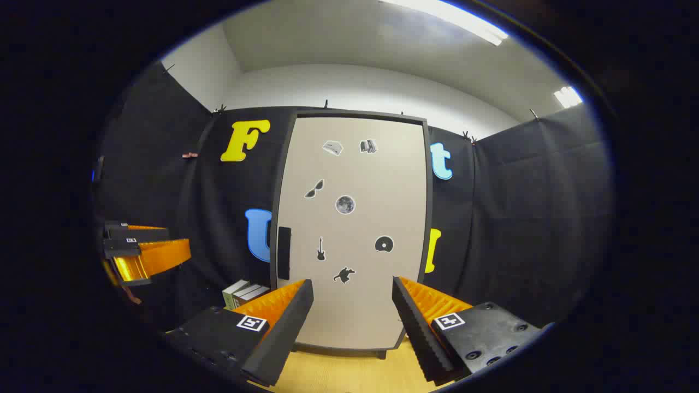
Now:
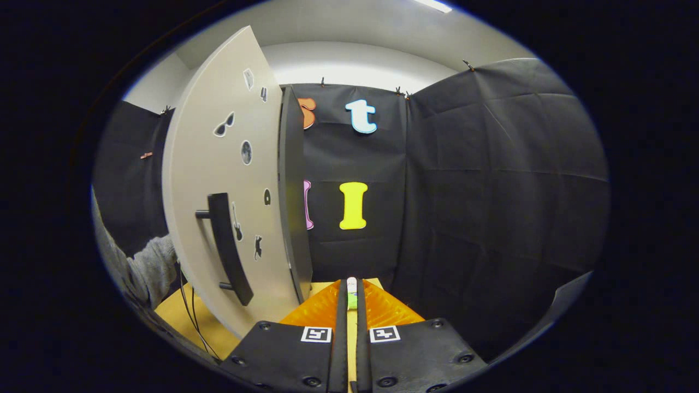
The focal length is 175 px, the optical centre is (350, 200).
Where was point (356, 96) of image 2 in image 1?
[432, 138]
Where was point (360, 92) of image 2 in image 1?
[435, 134]
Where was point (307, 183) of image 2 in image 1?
hidden
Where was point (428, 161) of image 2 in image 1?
[495, 209]
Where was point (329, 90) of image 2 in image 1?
hidden
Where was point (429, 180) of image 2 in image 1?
[495, 228]
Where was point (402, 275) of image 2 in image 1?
hidden
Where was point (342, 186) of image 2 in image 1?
hidden
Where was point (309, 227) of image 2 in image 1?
hidden
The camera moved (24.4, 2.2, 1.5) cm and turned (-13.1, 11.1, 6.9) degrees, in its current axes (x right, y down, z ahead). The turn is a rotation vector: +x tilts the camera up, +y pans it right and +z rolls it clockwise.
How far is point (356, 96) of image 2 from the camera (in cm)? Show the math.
Match in image 1: (432, 138)
Lens distortion: too large to triangulate
Estimated depth ≈ 92.1 cm
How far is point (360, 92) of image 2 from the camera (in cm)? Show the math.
Match in image 1: (435, 134)
Lens distortion: too large to triangulate
Estimated depth ≈ 92.3 cm
